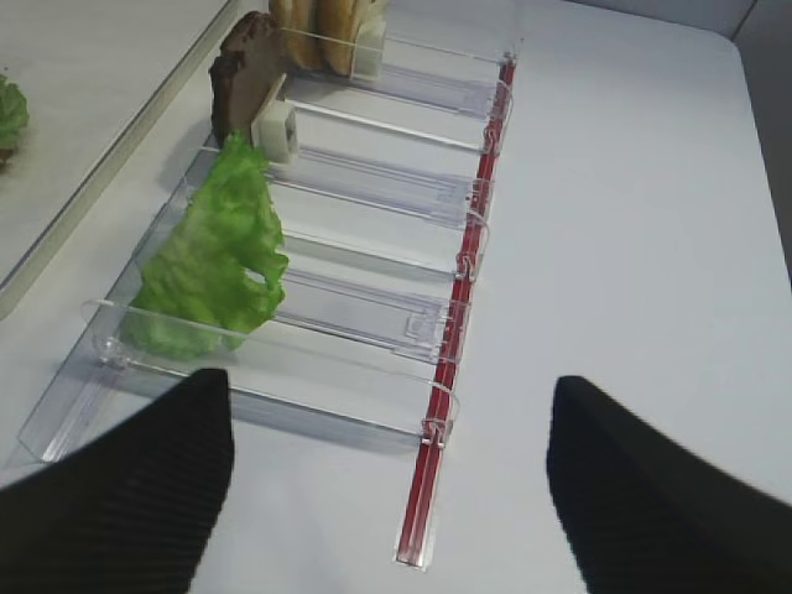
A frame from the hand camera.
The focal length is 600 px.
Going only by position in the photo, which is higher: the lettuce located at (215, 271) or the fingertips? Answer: the lettuce located at (215, 271)
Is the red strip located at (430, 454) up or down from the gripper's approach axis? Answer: down
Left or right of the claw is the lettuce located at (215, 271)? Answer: left
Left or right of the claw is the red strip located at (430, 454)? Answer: right
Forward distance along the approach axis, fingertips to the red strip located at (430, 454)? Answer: 5.4 in
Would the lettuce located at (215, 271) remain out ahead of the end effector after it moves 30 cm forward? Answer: no
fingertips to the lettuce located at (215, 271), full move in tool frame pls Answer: 3.3 in left, then 1.3 in down, then 6.3 in forward
